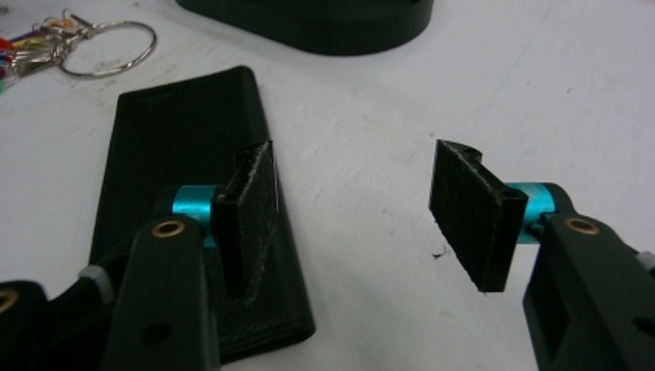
Q1. Let me know the depth of the case located at (178,139). Measure in inches. Round it.
A1. 8 inches

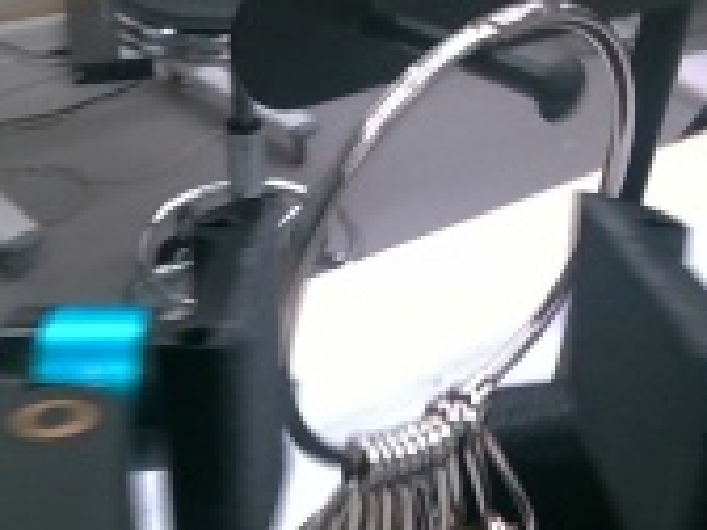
Q2. Let me know the depth of the spot at (254,136). Measure in inches. Round it.
A2. 47 inches

